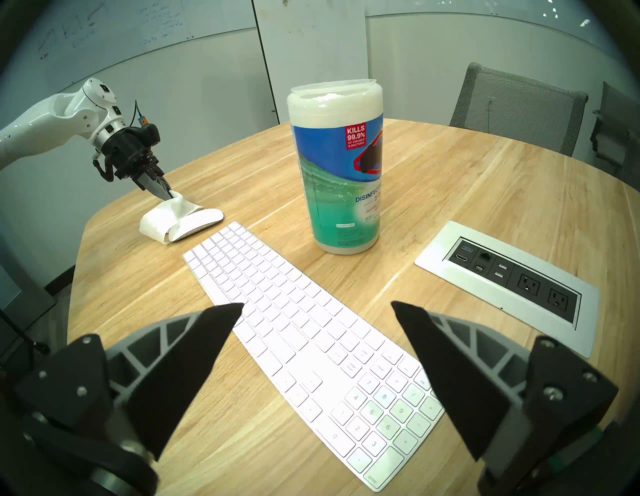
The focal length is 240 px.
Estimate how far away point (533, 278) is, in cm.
27.9
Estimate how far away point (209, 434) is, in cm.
20.5
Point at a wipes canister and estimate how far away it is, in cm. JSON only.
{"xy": [336, 116], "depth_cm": 23.0}
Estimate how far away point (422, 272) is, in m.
0.318
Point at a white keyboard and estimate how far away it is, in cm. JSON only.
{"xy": [356, 388], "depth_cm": 21.9}
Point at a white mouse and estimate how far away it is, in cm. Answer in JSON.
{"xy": [201, 219], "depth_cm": 46.3}
